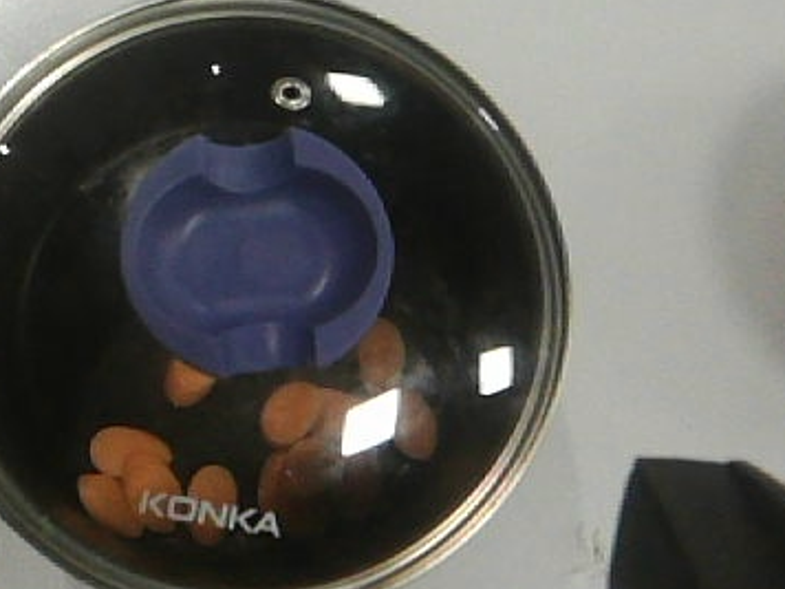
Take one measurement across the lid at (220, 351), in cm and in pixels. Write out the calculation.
True size: about 16.7 cm
Edges: (104, 585), (384, 24)
Size in pixels = sqrt((384 - 104)^2 + (585 - 24)^2) = 627 px
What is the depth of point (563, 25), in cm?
40.4
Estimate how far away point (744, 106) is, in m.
0.40
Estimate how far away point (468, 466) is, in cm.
28.2
